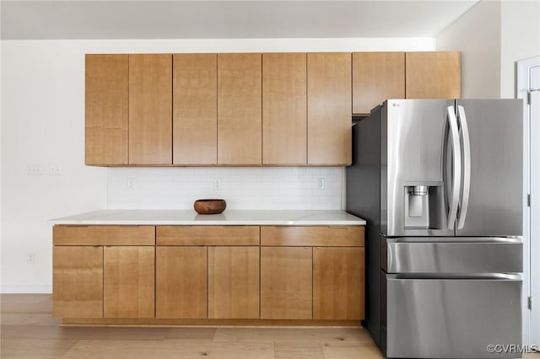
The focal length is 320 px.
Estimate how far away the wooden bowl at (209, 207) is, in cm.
301.2
